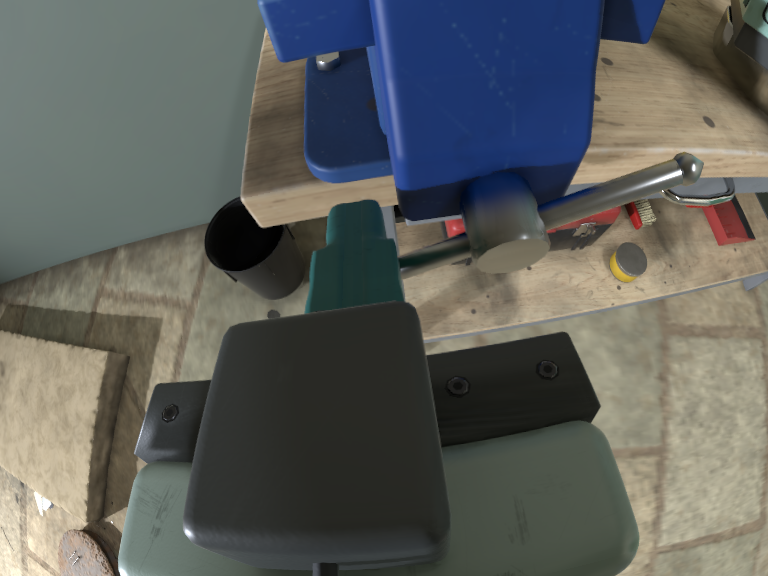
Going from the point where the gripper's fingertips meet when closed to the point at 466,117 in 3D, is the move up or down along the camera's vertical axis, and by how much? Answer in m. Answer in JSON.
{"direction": "up", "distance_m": 0.032}

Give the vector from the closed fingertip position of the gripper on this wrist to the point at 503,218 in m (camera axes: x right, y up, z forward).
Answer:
(0.050, 0.000, -0.032)

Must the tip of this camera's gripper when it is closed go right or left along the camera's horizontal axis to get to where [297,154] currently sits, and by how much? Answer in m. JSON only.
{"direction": "left", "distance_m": 0.043}

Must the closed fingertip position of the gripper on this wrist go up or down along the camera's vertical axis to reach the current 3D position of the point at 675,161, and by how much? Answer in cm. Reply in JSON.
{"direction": "up", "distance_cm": 2.1}

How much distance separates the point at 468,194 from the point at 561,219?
0.116 ft

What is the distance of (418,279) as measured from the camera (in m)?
0.889

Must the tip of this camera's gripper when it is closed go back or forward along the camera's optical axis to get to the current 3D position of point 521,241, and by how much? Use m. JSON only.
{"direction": "back", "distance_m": 0.035}

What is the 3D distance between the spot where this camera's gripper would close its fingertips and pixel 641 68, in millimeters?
287

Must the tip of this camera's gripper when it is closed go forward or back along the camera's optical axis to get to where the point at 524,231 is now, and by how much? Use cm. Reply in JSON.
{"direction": "back", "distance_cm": 3.5}

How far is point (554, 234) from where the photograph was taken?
78.5cm

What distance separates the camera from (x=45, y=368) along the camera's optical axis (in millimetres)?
1065

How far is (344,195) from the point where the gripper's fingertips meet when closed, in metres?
0.078

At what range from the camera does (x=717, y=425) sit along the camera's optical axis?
86.7 cm

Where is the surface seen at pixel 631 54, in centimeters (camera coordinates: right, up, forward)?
(21.5, 20.2, 24.1)

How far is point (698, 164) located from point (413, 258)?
117mm

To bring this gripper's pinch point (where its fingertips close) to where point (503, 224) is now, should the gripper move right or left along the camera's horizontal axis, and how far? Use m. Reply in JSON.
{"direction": "right", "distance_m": 0.050}

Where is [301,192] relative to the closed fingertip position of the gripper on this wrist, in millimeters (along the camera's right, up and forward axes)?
(-38, 32, 61)

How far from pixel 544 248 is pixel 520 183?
2.5cm

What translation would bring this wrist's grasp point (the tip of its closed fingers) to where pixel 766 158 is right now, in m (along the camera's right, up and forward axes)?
(0.341, 0.088, 0.044)

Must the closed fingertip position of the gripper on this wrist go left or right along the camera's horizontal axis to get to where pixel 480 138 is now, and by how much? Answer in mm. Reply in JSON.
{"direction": "right", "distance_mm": 42}
